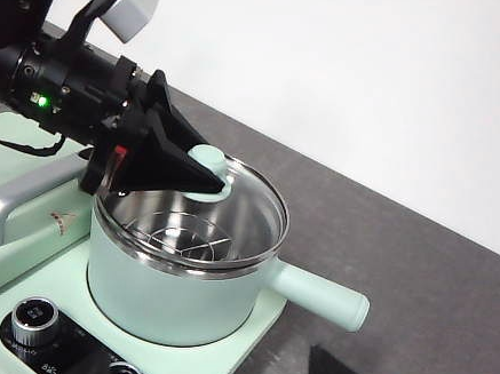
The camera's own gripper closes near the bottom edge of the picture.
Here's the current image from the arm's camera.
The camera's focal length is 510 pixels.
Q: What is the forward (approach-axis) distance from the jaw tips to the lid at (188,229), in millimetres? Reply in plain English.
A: The fingertips would draw even with the lid at (188,229) after a forward move of 340 millimetres.
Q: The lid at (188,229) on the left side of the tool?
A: yes
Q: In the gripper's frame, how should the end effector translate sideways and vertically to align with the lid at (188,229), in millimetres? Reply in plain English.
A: In the tool frame, pointing the fingers straight at the lid at (188,229) calls for a shift of 19 millimetres to the left and 88 millimetres down.
